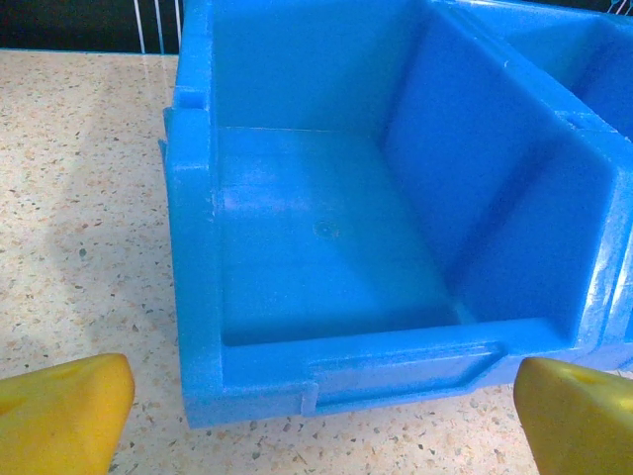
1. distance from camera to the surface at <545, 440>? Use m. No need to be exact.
0.08 m.
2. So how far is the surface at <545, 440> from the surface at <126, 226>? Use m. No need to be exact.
0.22 m.
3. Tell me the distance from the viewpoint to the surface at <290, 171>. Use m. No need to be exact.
0.27 m.
